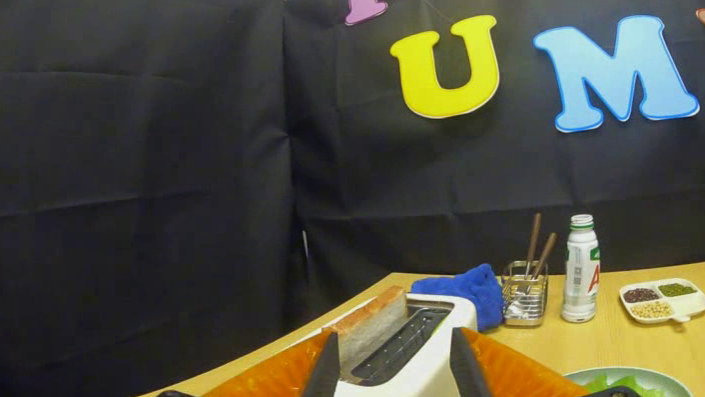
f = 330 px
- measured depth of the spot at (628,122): 19.5 in.
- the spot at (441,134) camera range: 30.5 in.
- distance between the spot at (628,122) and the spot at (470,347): 27.7 in.
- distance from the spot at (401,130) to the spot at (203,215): 23.7 in.
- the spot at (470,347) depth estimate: 4.5 in.
